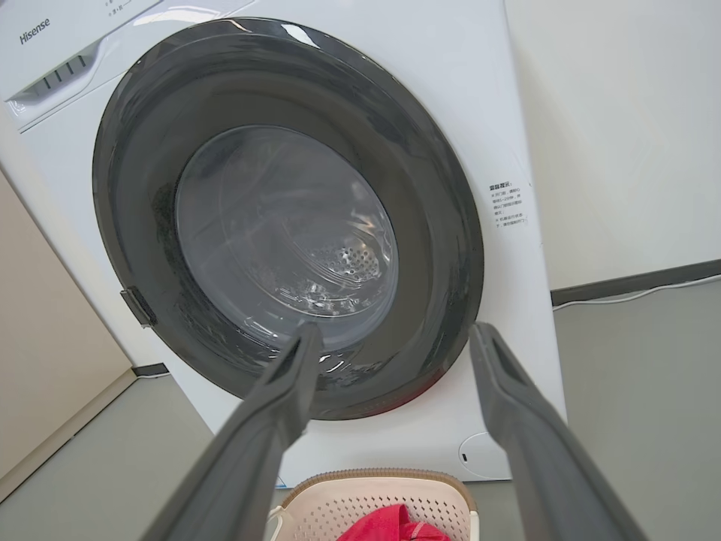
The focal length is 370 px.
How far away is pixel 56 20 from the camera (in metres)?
0.421

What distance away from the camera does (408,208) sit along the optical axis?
367 millimetres

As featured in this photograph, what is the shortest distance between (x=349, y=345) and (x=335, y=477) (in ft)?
0.709

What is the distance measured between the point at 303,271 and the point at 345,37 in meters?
0.288

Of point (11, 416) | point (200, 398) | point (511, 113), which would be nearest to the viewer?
point (511, 113)

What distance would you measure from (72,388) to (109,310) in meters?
0.254

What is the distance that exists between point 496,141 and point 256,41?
0.241m

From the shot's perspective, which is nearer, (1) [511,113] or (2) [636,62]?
(1) [511,113]

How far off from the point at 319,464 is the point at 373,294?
0.369 meters

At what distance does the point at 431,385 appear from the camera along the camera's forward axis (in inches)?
17.77

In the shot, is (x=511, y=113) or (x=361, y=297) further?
(x=361, y=297)

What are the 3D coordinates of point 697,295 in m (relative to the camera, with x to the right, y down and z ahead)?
(0.817, 0.061, 0.805)

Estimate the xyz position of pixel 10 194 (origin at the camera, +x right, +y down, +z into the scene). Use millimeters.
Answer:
(-991, -217, 1057)

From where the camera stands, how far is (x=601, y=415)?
2.017 feet

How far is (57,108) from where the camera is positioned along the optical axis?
1.542 ft

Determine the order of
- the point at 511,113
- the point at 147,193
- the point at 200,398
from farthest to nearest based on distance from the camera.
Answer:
the point at 200,398
the point at 147,193
the point at 511,113

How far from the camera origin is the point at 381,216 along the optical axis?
1.354 ft

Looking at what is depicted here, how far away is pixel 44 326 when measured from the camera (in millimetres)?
1098

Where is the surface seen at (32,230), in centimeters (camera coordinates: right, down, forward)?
(-96.0, -11.8, 109.9)

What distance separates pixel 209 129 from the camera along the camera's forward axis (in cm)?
40.7

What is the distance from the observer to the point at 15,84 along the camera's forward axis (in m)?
0.475

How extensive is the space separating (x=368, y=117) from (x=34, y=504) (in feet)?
4.179
